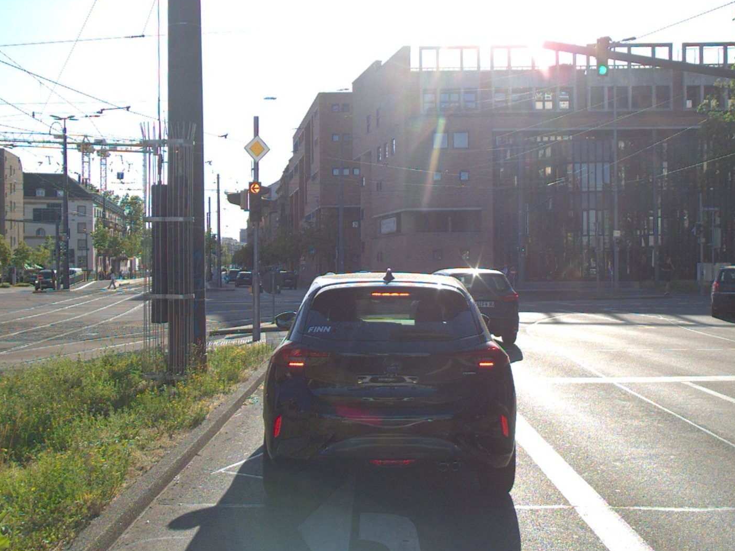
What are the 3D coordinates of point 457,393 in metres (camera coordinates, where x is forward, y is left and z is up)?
(5.28, -0.56, -0.70)

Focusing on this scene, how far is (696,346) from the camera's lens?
1657cm

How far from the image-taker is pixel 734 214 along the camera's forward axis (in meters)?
71.6

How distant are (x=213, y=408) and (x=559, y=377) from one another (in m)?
5.62

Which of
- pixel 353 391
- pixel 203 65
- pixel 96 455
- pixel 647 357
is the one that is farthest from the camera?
pixel 647 357

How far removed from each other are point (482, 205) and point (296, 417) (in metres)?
70.1

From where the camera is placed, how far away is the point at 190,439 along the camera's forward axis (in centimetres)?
716

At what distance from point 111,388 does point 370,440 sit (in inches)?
222

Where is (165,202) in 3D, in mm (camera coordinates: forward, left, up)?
(10498, 2470, 859)

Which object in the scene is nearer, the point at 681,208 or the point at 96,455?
the point at 96,455

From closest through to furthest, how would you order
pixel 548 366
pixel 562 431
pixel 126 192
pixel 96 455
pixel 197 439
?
pixel 96 455 < pixel 197 439 < pixel 562 431 < pixel 548 366 < pixel 126 192

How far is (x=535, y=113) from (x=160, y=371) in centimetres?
6730

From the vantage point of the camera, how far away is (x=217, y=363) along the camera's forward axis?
509 inches

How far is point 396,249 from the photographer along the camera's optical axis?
7738 cm

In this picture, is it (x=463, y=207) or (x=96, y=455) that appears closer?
(x=96, y=455)

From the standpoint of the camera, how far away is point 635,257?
231 ft

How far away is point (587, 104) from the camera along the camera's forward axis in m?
73.7

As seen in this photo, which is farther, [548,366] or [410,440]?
[548,366]

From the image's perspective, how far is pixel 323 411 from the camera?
210 inches

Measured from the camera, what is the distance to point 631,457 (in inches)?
270

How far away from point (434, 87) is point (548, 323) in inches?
2122

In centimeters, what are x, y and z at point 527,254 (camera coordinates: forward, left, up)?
(6654, -1264, 156)

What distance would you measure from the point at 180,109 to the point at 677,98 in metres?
71.5
